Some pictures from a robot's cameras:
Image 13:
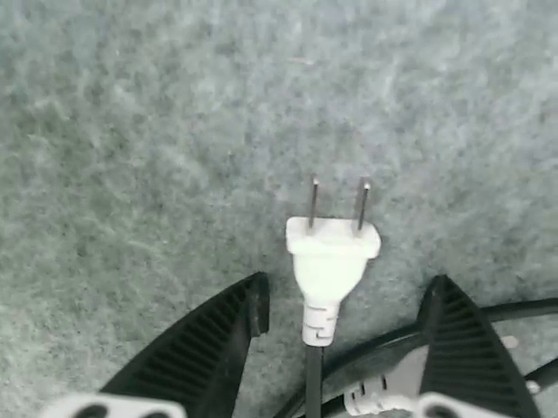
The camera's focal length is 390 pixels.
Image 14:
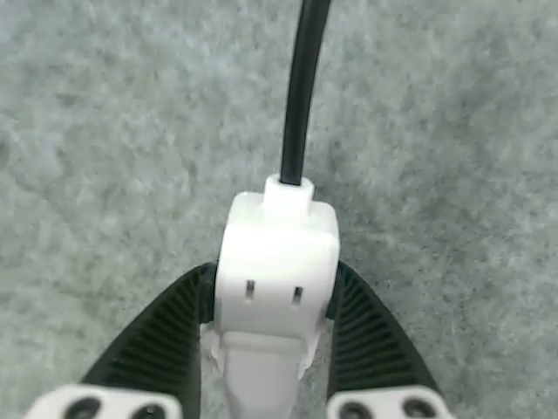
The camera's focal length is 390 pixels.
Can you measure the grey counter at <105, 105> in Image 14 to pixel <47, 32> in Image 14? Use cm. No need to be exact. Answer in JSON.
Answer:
{"answer_cm": 3}
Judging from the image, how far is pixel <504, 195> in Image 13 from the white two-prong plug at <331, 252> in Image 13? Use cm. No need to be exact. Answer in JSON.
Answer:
{"answer_cm": 5}
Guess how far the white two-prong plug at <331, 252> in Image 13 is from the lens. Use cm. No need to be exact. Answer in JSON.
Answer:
{"answer_cm": 11}
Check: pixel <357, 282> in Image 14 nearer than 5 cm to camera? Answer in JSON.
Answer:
{"answer": false}
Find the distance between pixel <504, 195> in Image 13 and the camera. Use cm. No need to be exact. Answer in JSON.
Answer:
{"answer_cm": 11}
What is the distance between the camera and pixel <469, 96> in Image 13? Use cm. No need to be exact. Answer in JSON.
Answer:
{"answer_cm": 10}
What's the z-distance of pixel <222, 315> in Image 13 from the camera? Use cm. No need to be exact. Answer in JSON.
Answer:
{"answer_cm": 10}
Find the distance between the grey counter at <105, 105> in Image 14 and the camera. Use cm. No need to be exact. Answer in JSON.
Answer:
{"answer_cm": 12}
